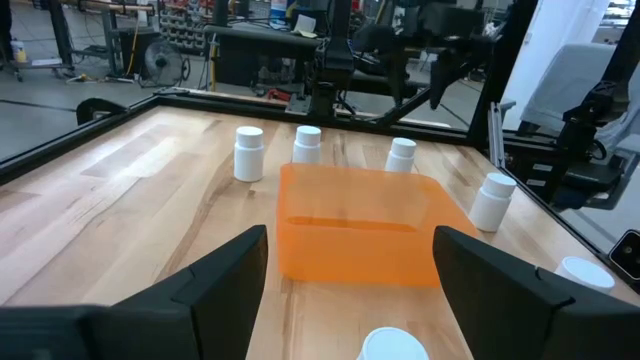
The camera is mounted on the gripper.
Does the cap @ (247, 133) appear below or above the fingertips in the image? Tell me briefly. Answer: The cap @ (247, 133) appears above the fingertips in the image.
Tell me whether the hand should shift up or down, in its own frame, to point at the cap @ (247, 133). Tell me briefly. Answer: Move the gripper down.
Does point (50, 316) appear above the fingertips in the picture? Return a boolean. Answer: False.
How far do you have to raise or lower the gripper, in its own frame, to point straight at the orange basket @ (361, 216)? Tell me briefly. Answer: It's 12.2 cm down.
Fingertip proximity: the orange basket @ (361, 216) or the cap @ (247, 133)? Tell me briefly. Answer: Go with the orange basket.
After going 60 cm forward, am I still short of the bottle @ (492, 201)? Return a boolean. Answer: false
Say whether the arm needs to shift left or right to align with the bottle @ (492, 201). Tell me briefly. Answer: My answer: right.
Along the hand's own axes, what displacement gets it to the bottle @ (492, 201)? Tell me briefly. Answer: Move 20.5 cm right, 10.7 cm down and 28.2 cm forward.
